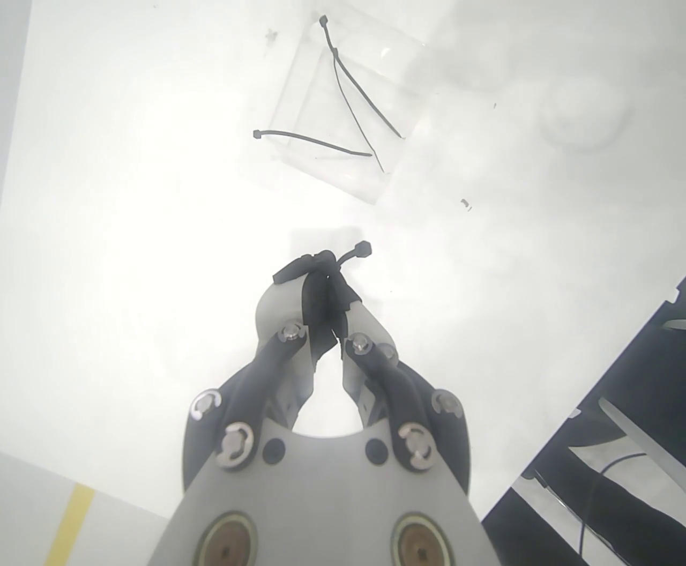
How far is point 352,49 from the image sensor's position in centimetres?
19.1

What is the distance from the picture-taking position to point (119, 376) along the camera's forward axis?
0.872 ft

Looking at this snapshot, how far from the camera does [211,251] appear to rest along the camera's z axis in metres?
0.232

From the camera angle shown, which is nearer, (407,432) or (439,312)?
(407,432)

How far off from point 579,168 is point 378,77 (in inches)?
7.28

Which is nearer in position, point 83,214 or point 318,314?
point 318,314

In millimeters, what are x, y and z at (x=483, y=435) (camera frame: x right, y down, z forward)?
(168, 168, 261)

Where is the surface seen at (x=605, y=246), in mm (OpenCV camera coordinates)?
(246, -31, 213)

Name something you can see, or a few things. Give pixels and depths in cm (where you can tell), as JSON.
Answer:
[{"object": "tray", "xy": [389, 63], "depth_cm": 19.2}, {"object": "zip tie", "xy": [358, 251]}]

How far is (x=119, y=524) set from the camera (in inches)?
46.77

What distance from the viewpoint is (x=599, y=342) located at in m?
0.231

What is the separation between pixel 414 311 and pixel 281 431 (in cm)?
19.6

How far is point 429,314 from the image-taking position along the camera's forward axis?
23.5 cm

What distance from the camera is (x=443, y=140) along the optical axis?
0.202 m

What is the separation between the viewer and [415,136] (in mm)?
203

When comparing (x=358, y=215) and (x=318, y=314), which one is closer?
(x=318, y=314)

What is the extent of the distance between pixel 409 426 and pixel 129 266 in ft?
0.943
